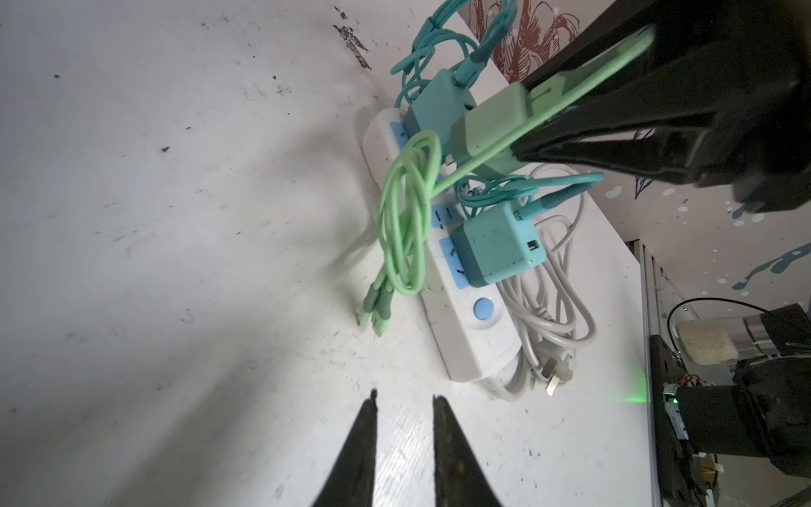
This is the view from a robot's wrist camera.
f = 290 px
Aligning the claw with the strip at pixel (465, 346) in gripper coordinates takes 0.038 meters right and 0.040 meters down.
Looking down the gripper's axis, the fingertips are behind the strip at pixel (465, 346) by 0.067 meters.
